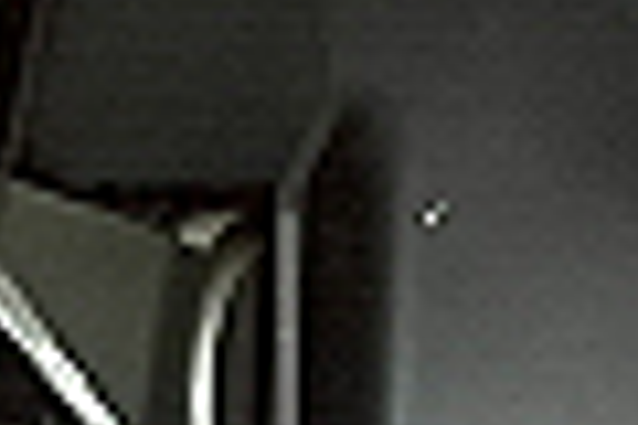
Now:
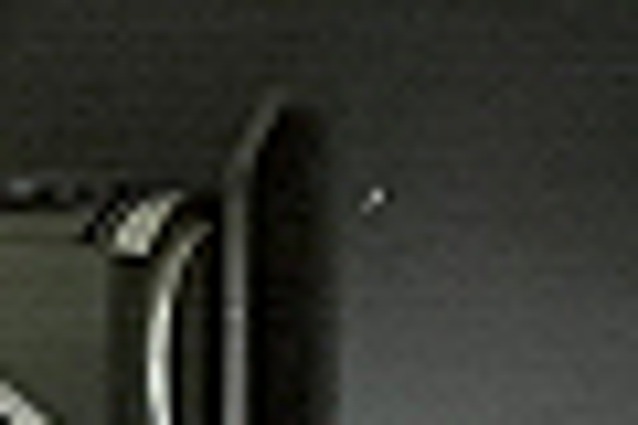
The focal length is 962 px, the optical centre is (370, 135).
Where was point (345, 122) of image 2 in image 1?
[408, 134]
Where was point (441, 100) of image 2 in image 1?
[510, 114]
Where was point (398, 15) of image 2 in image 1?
[466, 21]
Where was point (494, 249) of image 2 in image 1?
[562, 276]
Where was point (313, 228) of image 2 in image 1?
[372, 246]
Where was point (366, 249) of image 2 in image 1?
[427, 270]
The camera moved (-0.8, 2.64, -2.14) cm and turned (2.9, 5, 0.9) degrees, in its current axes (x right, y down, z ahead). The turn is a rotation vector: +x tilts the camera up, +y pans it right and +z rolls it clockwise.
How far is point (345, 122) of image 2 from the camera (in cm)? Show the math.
In image 1: (408, 134)
Lens distortion: small
Without the rotation = (408, 134) rotated by (-2.9, -5, -0.9) degrees = (324, 183)
Shift in y = 183 − 122 = 61 px
Pixels from centre = 183 − 135 = 48 px
Depth = (focal length × move down − pixels from centre × move ahead) ÷ shift = (962 × 2.64 − 48 × (-2.14)) ÷ 61 = (2539.68 − (-102.72)) ÷ 61 = 2642.4 ÷ 61 = 43.3 cm
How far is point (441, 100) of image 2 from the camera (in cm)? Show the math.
In image 1: (510, 114)
Lens distortion: small
Without the rotation = (510, 114) rotated by (-2.9, -5, -0.9) degrees = (425, 161)
Shift in y = 161 − 100 = 61 px
Pixels from centre = 161 − 135 = 26 px
Depth = (focal length × move down − pixels from centre × move ahead) ÷ shift = (962 × 2.64 − 26 × (-2.14)) ÷ 61 = (2539.68 − (-55.64)) ÷ 61 = 2595.32 ÷ 61 = 42.5 cm
